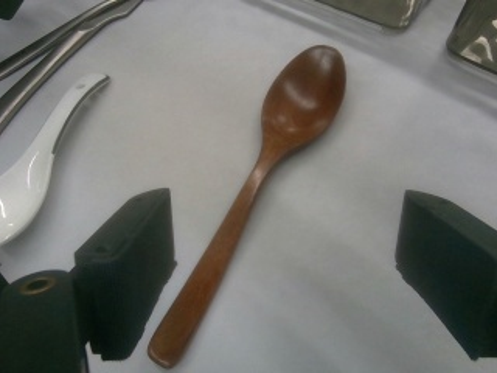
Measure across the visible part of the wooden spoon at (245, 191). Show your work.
Real size ~ 17.4 cm
Edge pixels: (150, 339), (336, 50)
Apparent size = sqrt((336 - 150)**2 + (339 - 50)**2) = 344 px
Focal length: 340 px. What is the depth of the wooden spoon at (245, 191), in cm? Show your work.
Depth = focal length * real size / apparent size = 340 * 17.4 / 344 = 17.2 cm
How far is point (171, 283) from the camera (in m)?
0.163
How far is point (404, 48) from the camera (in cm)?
20.8
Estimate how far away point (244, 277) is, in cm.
16.1
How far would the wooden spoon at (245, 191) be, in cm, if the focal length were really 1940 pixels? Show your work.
Depth = focal length * real size / apparent size = 1940 * 17.4 / 344 = 98.1 cm
